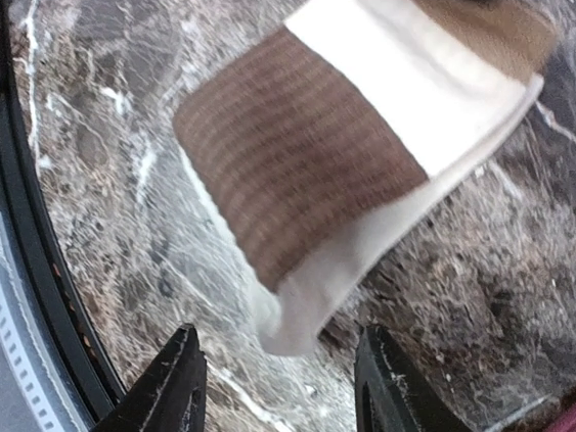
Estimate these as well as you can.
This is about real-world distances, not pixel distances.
line length the point at (437, 138) to the point at (342, 192): 0.04 meters
distance camera to the point at (14, 28): 0.22 meters
sensor-to-point at (62, 273) distance: 0.18 meters
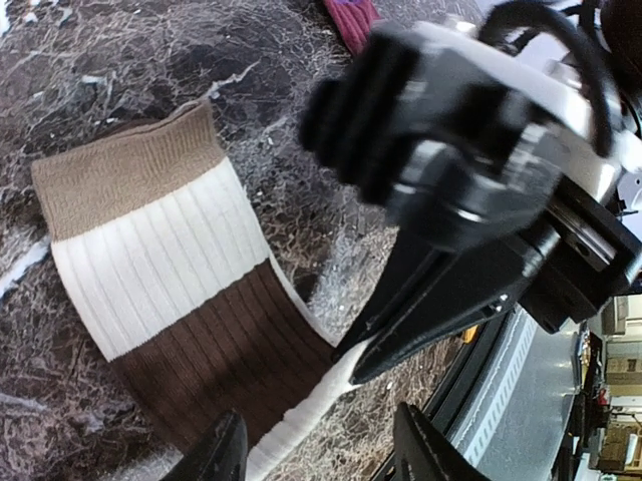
line length the point at (235, 430) to the point at (37, 284): 0.09 meters
distance camera to the point at (235, 430): 0.08 meters
sensor-to-point at (361, 295) distance: 0.19 meters
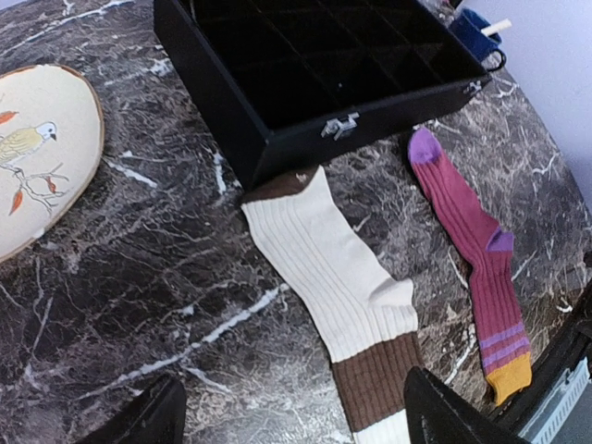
line length the point at (539, 54) to the point at (55, 427): 0.99 meters
distance camera to the point at (54, 375): 0.17 meters
sensor-to-point at (129, 353) distance: 0.19 meters
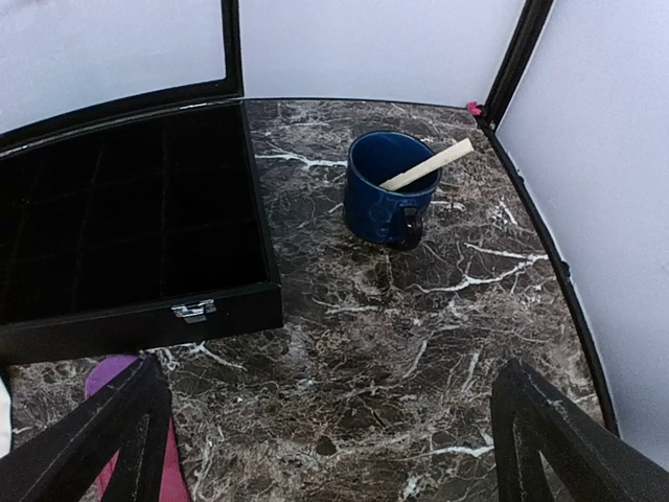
line length the point at (267, 438) to the point at (364, 433): 0.08 meters
distance camera to the point at (413, 231): 0.29 meters
sensor-to-point at (250, 152) distance: 0.32 meters
